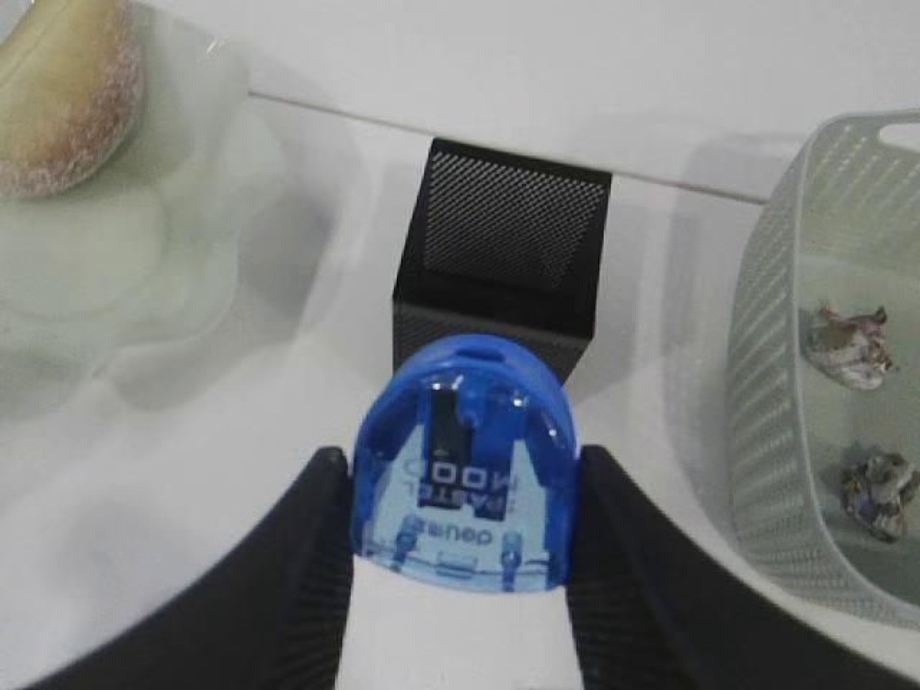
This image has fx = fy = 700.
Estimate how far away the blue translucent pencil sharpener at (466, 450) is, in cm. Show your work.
True size: about 4.1 cm
Endpoints: (460, 589), (471, 336)
Apparent size = sqrt((471 - 460)^2 + (589 - 336)^2) = 253 px
Distance from the camera = focal length * true size / apparent size = 700 * 4.1 / 253 = 11.3 cm
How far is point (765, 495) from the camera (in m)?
0.279
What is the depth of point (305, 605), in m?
0.081
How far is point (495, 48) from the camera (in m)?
0.440
